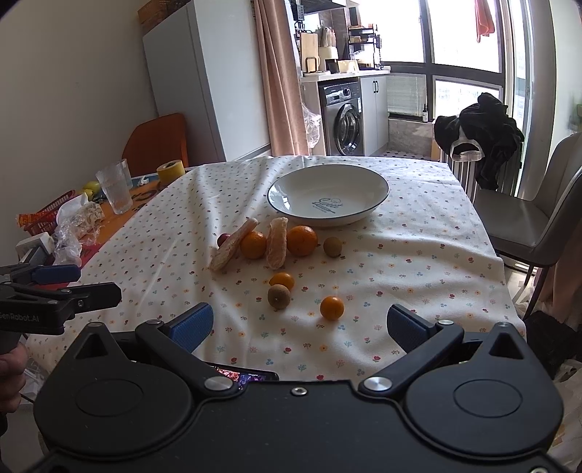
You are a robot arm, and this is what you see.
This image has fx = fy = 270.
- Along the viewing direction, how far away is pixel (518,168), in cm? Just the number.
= 93.8
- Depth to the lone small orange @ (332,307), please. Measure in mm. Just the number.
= 272
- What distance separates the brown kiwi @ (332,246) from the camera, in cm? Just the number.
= 35.5
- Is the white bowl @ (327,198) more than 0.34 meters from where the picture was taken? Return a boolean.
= true
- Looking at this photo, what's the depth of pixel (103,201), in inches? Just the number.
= 28.5
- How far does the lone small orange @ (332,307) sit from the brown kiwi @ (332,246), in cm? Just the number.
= 10.3
